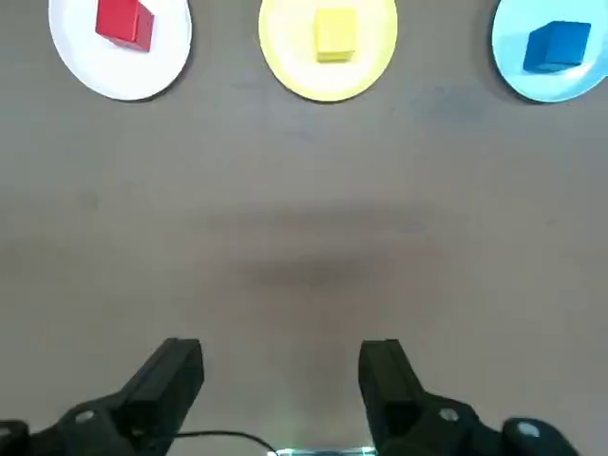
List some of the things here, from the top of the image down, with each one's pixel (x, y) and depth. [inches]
- red cube: [124, 23], 17.8 in
- yellow plate: [285, 27], 19.5 in
- yellow cube: [334, 28], 17.7 in
- blue cube: [558, 46], 18.3 in
- white plate: [113, 71], 19.8 in

